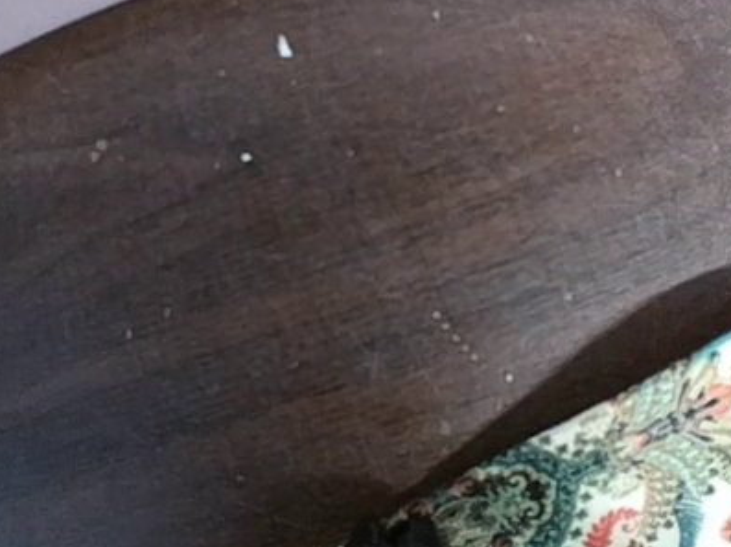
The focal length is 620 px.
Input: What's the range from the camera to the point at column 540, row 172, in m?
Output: About 0.104 m
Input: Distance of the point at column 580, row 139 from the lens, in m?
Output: About 0.104 m
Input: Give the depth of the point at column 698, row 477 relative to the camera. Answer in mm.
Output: About 92 mm
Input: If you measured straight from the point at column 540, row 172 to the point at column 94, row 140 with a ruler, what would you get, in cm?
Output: About 8.1 cm
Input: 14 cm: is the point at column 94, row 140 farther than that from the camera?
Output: No
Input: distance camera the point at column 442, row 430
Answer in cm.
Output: About 10.1 cm
